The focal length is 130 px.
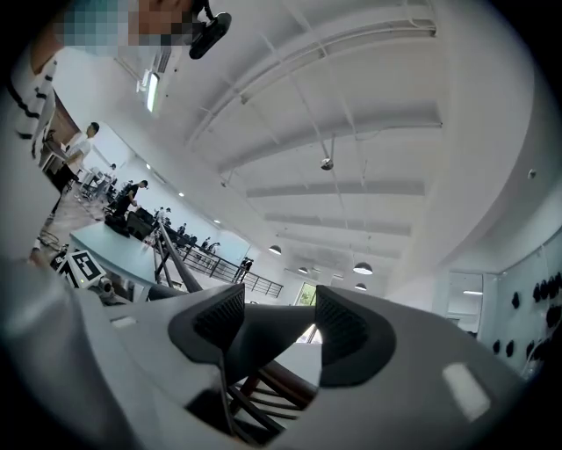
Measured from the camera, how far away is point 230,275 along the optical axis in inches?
201.47

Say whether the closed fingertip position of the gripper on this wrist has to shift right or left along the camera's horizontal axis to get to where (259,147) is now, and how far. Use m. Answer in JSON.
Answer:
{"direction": "left", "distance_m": 0.471}

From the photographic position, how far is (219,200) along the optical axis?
185.47 inches

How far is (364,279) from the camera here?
5065 mm

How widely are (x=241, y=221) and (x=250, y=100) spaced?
4.147 meters

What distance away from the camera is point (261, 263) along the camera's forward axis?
18.877 ft

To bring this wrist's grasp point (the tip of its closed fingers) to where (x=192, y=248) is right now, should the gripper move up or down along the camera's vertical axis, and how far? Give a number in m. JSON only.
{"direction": "down", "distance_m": 0.969}

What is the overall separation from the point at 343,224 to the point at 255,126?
3.727 meters

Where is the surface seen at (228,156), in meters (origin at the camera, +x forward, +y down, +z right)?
(3.728, -1.991, -1.545)

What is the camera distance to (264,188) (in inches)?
180.03

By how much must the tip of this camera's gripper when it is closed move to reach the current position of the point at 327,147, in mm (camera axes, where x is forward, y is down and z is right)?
(2110, -1440, 923)

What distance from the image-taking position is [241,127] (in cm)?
262.1

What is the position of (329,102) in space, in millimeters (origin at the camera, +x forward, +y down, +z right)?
(1575, -1842, 786)

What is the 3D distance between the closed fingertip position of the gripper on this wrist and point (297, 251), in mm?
6787

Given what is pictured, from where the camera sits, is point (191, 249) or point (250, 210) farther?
point (250, 210)

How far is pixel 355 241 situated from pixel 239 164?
15.076ft

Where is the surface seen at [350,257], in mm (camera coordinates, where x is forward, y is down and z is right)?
(5057, 1485, 2996)

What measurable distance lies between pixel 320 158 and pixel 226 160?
2.960 m

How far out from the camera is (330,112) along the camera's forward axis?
171.6cm

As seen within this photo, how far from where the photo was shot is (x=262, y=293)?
215.75 inches

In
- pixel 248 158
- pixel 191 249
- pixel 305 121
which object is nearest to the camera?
pixel 305 121

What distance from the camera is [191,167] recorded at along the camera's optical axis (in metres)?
3.968

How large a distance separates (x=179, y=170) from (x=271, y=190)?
328.6cm

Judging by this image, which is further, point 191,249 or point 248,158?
point 191,249

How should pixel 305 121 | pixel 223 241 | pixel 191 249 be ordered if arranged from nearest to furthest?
pixel 305 121 → pixel 191 249 → pixel 223 241

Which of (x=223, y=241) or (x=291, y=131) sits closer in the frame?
(x=291, y=131)

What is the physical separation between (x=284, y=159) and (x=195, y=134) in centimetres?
265.3
